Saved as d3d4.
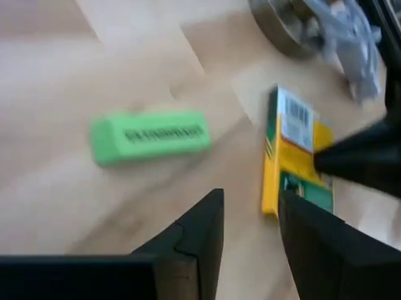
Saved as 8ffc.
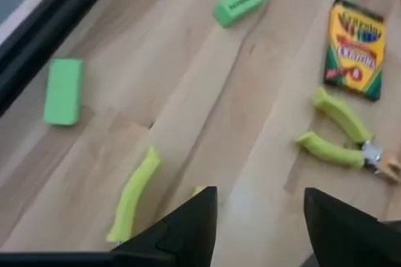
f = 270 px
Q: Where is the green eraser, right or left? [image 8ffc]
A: left
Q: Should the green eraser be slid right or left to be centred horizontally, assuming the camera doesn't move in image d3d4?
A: right
